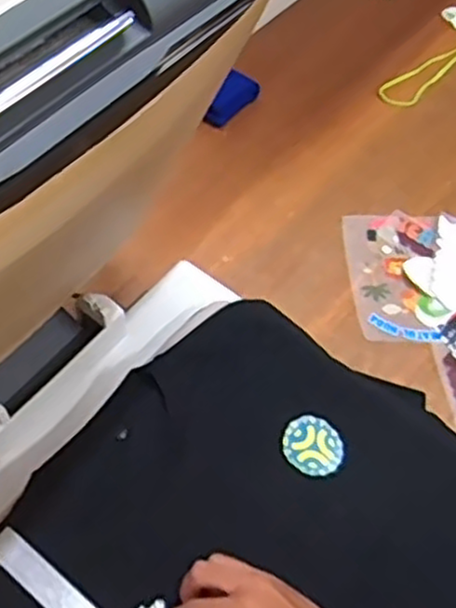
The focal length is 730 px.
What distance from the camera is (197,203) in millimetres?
1010

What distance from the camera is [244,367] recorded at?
746mm

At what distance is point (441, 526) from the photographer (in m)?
0.686

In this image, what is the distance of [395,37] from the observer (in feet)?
4.211

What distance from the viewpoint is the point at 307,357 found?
77.2cm

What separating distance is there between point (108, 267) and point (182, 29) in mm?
527

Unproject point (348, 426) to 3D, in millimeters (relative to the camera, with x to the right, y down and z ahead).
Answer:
(115, 116, 728)

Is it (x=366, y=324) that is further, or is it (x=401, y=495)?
(x=366, y=324)

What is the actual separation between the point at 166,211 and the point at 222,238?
8.7 cm

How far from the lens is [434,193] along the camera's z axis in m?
1.047

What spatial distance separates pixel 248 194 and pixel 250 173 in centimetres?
3.4

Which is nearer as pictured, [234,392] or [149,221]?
[234,392]

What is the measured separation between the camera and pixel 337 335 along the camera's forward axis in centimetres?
90.6

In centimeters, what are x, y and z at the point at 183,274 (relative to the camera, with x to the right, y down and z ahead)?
(-5.2, -3.6, 85.3)

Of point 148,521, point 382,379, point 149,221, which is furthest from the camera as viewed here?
point 149,221

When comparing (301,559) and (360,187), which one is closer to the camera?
(301,559)

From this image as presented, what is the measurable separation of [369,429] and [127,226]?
407mm

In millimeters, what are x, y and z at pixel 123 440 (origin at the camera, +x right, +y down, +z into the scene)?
(-100, 127, 706)

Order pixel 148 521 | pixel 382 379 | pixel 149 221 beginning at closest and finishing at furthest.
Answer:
1. pixel 148 521
2. pixel 382 379
3. pixel 149 221

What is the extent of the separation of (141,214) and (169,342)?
0.274m

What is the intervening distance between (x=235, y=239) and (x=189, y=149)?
0.521ft

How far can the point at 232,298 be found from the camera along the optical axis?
838 millimetres

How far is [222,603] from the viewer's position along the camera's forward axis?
587 mm
